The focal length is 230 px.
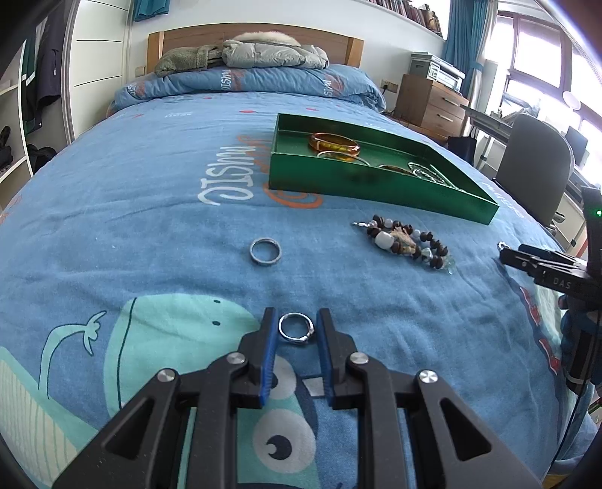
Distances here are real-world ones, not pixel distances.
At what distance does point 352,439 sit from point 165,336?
105 millimetres

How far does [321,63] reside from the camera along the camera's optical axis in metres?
0.97

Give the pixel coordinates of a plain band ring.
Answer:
[265, 251]

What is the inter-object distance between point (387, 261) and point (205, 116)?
499mm

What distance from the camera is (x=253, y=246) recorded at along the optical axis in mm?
149

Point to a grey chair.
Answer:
[534, 166]

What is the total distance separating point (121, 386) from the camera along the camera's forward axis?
7.5 cm

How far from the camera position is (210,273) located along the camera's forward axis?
0.13m

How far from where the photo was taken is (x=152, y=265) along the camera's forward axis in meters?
0.13

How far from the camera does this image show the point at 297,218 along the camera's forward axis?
0.583 ft

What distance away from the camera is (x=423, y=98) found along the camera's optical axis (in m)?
1.28

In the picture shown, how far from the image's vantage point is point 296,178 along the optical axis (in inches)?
7.76

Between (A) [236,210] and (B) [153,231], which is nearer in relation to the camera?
(B) [153,231]

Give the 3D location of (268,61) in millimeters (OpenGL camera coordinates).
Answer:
(-148, 975, -869)

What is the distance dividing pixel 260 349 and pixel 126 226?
15.2 centimetres

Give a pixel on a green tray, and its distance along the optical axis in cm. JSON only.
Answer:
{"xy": [376, 188], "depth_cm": 20.6}

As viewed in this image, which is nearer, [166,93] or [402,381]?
[402,381]

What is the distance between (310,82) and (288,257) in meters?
1.24

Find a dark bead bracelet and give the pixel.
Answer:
(406,243)

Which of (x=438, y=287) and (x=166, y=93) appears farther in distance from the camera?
(x=166, y=93)

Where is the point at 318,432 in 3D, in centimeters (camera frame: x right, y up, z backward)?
(0.9, -8.1, -8.1)

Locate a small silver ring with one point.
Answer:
(296,328)
